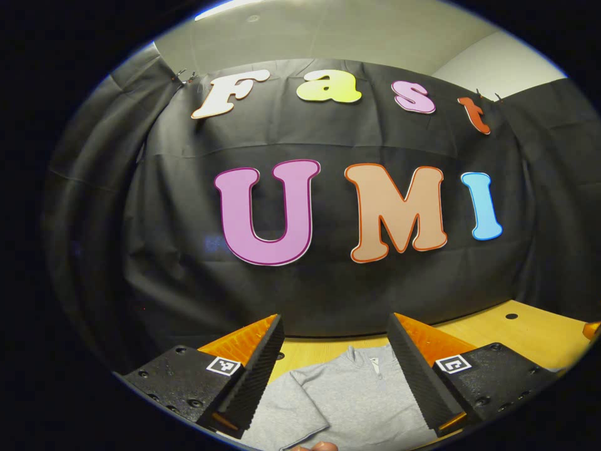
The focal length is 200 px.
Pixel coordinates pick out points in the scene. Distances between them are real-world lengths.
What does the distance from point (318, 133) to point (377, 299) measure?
591 mm

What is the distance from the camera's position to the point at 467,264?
461 mm

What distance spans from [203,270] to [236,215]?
22.9 centimetres

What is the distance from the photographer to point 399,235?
498mm

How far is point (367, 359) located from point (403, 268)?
0.321 metres

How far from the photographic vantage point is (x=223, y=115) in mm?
582

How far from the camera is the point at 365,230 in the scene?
508mm

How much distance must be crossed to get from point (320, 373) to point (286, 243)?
407 millimetres

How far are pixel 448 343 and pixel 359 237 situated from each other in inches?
17.90

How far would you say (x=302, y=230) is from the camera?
52.8 cm

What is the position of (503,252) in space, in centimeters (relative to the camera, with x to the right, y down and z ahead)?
(72.8, 11.5, 44.2)

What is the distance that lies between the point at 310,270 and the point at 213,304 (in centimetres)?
35.9

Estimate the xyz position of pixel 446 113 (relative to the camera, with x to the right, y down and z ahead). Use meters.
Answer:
(0.520, -0.491, 0.487)

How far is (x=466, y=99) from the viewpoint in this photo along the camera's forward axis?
18.33 inches

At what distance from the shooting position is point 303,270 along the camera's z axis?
538 millimetres

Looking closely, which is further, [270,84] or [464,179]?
[270,84]

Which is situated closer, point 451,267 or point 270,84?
point 451,267

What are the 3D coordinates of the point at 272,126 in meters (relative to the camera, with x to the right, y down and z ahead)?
(-0.103, -0.350, 0.560)

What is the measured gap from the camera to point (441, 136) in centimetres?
49.0

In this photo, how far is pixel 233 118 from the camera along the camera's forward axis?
57.7 cm
